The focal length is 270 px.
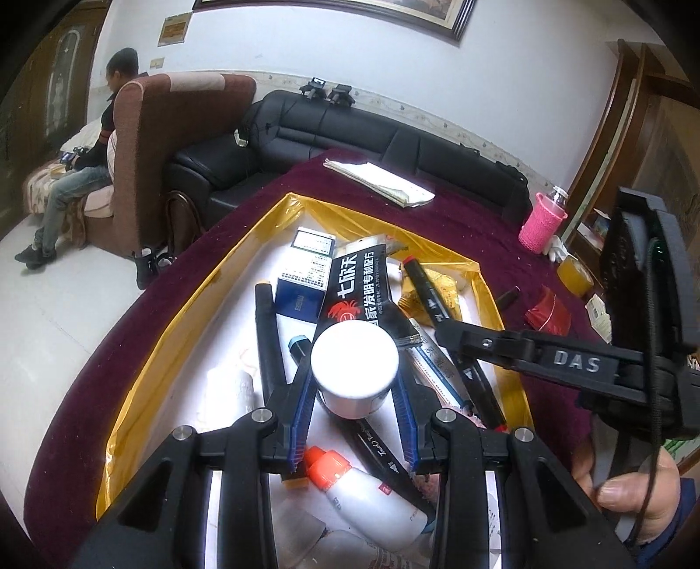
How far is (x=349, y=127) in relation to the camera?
122.1 centimetres

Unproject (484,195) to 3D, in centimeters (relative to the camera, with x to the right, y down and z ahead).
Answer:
(78.2, -59.5, 136.6)

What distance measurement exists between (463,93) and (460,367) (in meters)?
1.75

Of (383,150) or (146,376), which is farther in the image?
(383,150)

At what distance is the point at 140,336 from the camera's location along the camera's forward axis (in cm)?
13.3

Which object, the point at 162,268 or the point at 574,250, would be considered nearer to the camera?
the point at 162,268

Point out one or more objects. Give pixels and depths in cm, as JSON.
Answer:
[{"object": "small white cylindrical bottle", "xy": [355, 371], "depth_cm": 9.7}]

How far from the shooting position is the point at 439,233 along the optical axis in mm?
409

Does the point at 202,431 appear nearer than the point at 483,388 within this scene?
Yes

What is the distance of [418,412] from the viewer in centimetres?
8.0

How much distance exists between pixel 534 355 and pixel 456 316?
12.5 centimetres

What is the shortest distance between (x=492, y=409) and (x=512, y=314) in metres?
0.22

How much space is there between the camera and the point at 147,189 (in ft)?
2.74

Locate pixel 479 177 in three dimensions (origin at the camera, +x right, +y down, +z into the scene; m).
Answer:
(0.745, -0.695, 1.327)

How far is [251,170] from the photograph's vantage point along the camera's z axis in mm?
1188

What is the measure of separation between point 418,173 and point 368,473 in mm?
1468

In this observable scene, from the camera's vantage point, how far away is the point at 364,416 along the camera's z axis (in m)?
0.11

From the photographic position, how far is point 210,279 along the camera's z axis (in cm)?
14.0
